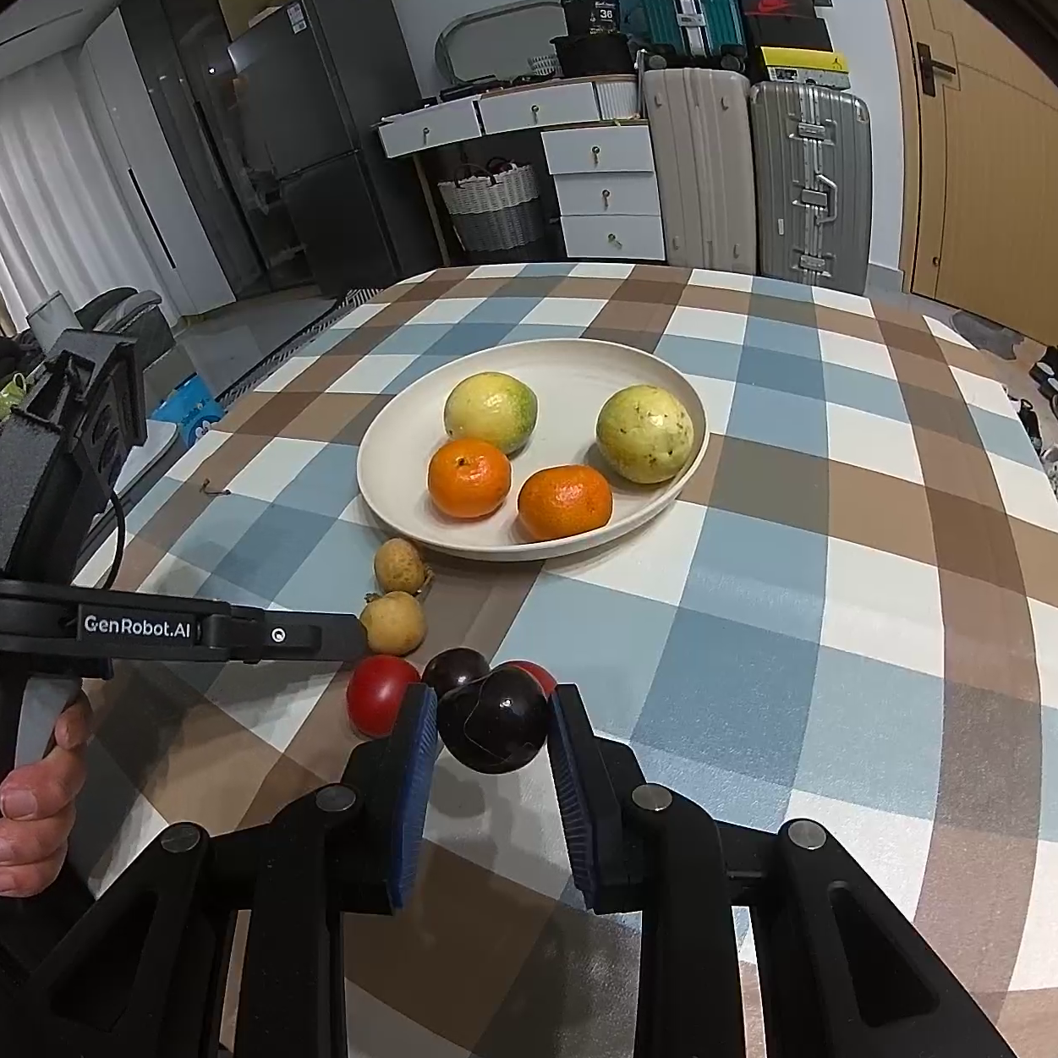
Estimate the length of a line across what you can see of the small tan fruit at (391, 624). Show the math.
Physical size: about 2.5 cm
Edge pixels: (367, 633), (424, 614)
Size in the image = sqrt((424 - 367)^2 + (633 - 614)^2) = 60 px
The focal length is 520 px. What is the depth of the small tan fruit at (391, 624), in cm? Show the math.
Distance = focal length * physical size / size in the image = 520 * 2.5 / 60 = 21.7 cm
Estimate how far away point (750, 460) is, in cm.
26.1
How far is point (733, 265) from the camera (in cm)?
138.6
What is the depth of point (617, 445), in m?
0.234
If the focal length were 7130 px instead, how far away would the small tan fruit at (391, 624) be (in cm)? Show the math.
Distance = focal length * physical size / size in the image = 7130 * 2.5 / 60 = 297.1 cm
